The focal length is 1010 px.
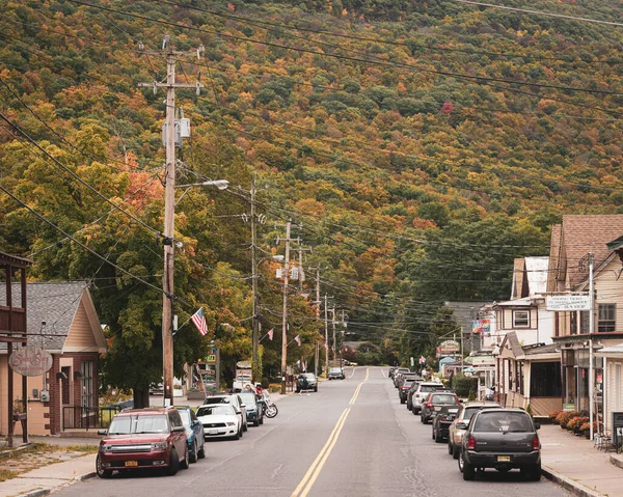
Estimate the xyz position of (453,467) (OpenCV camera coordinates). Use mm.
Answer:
(3637, 5622, 25984)

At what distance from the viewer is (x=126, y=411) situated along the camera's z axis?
2545 centimetres

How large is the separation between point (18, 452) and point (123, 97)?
5114 cm

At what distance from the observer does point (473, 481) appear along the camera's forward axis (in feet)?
73.9

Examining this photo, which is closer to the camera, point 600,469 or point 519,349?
point 600,469

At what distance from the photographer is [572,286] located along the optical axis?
46812 mm

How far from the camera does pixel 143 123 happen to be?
79.5 metres

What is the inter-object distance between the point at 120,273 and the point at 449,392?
567 inches

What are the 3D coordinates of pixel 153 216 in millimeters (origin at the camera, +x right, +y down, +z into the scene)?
(-6563, -1334, 41969)

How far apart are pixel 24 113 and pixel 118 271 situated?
1555 inches

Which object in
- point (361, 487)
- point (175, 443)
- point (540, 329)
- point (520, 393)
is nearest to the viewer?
point (361, 487)

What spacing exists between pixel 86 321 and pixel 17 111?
35.3m

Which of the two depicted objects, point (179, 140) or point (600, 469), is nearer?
point (600, 469)

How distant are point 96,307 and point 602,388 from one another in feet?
67.9

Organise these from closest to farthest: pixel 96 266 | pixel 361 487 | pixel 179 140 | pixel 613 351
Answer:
1. pixel 361 487
2. pixel 613 351
3. pixel 179 140
4. pixel 96 266

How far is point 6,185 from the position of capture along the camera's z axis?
219ft

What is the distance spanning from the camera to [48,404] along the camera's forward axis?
36.4 metres

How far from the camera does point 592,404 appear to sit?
113ft

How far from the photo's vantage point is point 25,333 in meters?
31.0

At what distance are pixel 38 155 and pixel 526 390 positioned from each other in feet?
89.4

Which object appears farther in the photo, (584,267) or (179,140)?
(584,267)

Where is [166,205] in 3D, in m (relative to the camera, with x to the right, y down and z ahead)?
(-4.94, -1.45, 34.50)

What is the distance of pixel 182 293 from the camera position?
42.2m
